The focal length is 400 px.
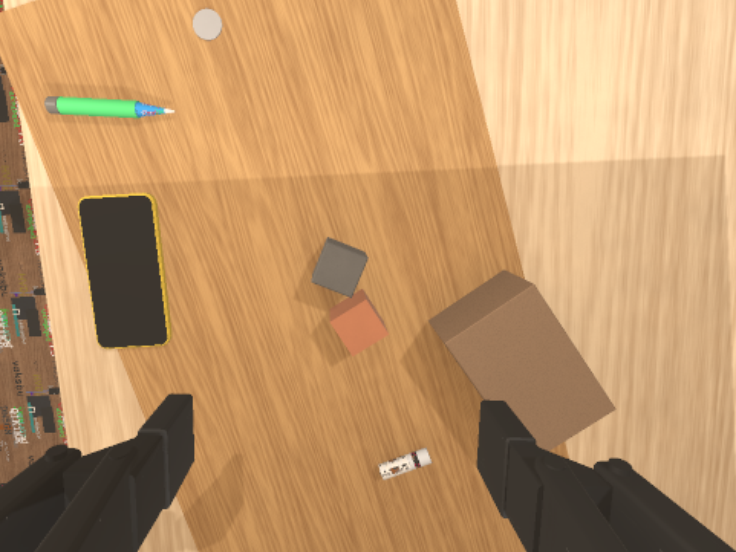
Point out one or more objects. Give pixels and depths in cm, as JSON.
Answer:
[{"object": "phone", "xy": [126, 269], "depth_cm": 34.8}, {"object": "marker", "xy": [101, 107], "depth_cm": 31.0}, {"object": "battery", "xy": [404, 464], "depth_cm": 41.3}, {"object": "box", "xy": [522, 358], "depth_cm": 35.0}, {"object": "block", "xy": [338, 266], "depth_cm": 33.8}, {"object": "coin", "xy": [207, 25], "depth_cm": 31.5}]

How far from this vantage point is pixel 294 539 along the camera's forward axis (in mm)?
435

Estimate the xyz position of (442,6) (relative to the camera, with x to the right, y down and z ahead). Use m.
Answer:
(0.063, -0.231, 0.334)

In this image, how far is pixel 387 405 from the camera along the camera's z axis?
1.352 ft

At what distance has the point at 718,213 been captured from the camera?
402 mm

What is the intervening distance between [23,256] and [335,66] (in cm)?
132.5

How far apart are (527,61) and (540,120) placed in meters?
0.052

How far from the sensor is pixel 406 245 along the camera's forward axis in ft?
1.240

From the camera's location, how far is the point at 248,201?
354 mm

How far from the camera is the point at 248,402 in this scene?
39.7cm

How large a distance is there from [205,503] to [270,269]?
0.251 meters

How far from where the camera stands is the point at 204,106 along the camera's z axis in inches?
13.04

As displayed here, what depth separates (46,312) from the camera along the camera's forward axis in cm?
119.8

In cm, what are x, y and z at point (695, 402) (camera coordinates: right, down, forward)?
(31.8, 12.1, 44.4)
